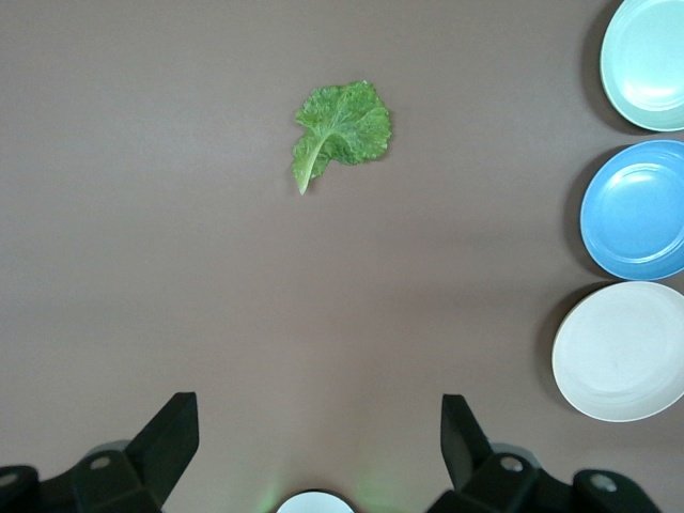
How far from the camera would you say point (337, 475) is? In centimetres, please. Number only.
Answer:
68.8
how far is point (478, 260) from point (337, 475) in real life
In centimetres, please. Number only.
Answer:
42.2
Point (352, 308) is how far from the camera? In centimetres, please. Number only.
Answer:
63.1
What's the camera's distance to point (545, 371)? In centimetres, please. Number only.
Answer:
64.8
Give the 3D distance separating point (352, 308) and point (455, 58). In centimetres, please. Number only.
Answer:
38.2
